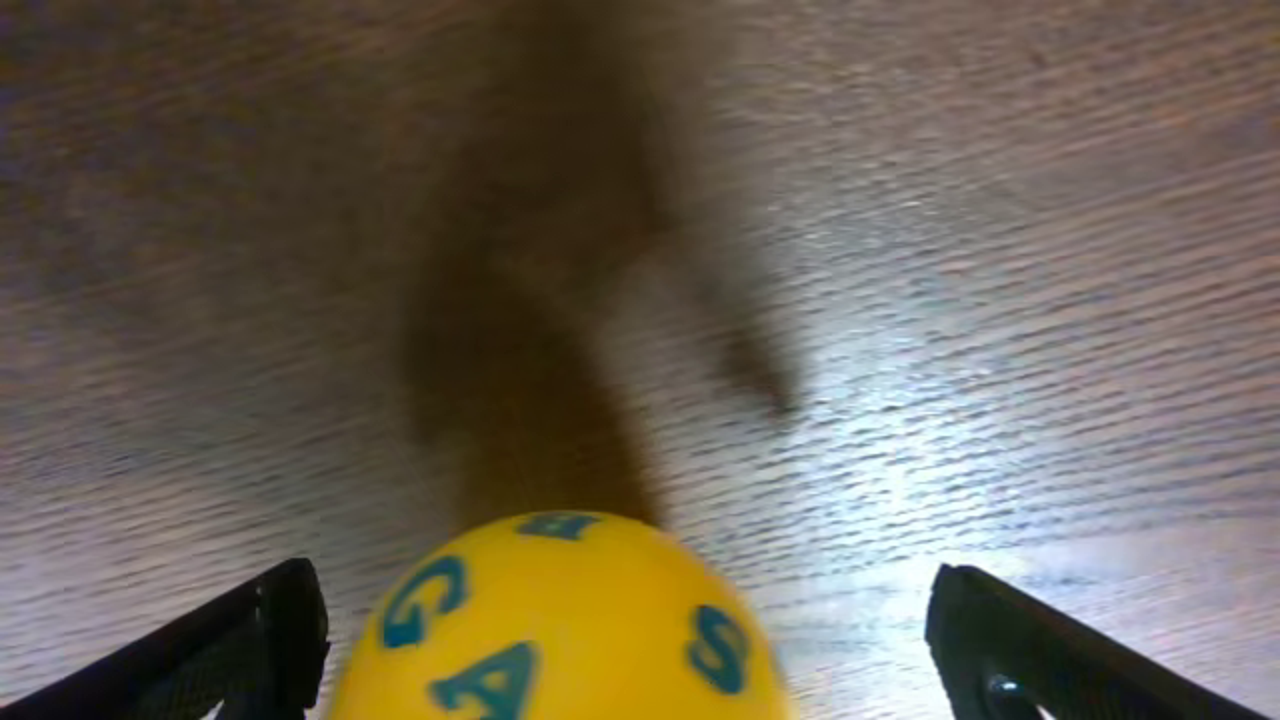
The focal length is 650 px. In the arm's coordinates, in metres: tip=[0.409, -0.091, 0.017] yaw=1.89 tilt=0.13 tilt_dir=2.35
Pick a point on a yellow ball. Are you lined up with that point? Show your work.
Yellow ball: pixel (563, 619)
Spot straight below the gripper: (618, 497)
Error right in the picture ≈ -0.010 m
Error up in the picture ≈ 0.013 m (measured parallel to the ground, though from here the point appears below the landing spot)
Picture right, in the arm's axes = (cos(yaw), sin(yaw)) = (cos(1.89), sin(1.89)) = (-0.314, 0.949)
Picture up, in the arm's axes = (-sin(yaw), cos(yaw)) = (-0.949, -0.314)
Move = error right × picture right + error up × picture up = -0.010 × (-0.314, 0.949) + 0.013 × (-0.949, -0.314) = (-0.009, -0.014) m
Goal = tip + move = (0.409, -0.091) + (-0.009, -0.014) = (0.400, -0.105) m
Length of the move = √((-0.009)² + (-0.014)²) = 0.017 m
Lined up (within 0.02 m)? 0.017 < 0.02, so yes
